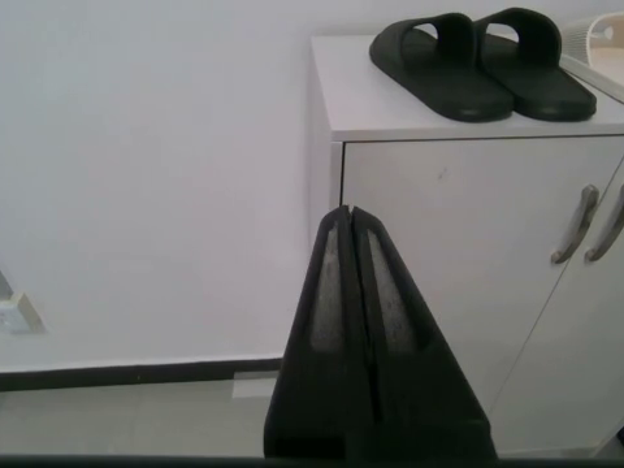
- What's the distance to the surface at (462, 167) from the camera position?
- Roughly 309 mm.
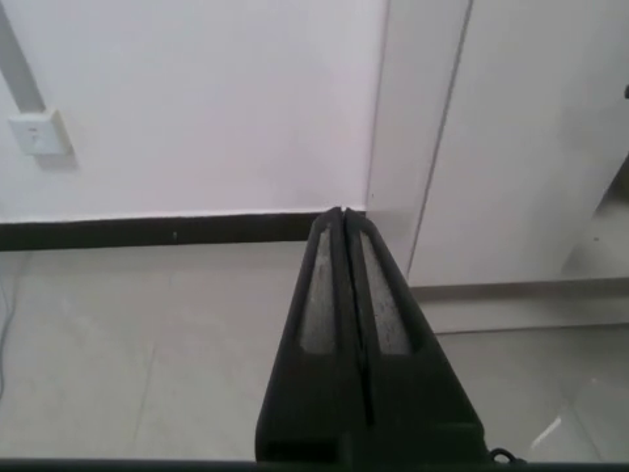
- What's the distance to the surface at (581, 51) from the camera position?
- Roughly 382 mm.
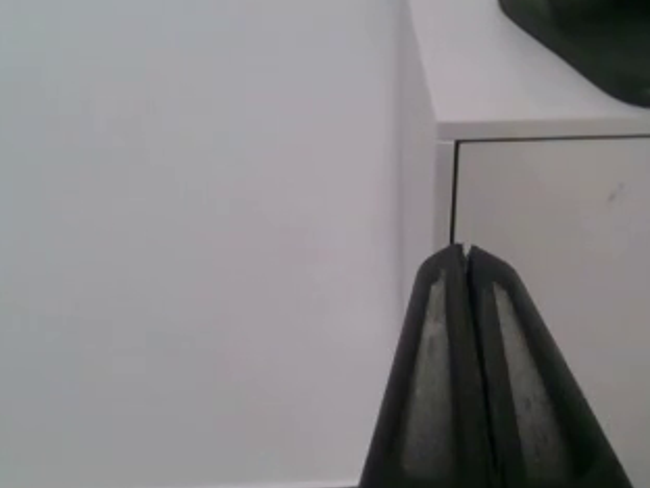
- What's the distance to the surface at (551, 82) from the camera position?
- Roughly 305 mm.
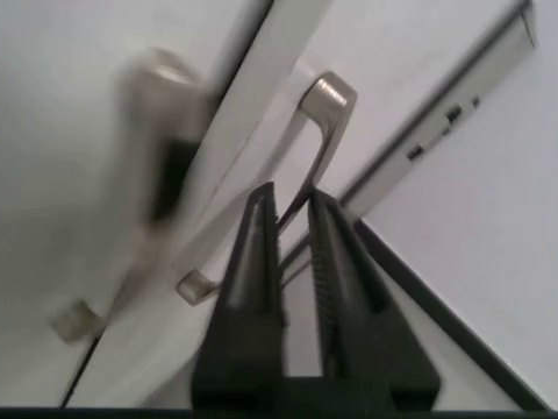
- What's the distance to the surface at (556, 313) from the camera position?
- Roughly 811 mm.
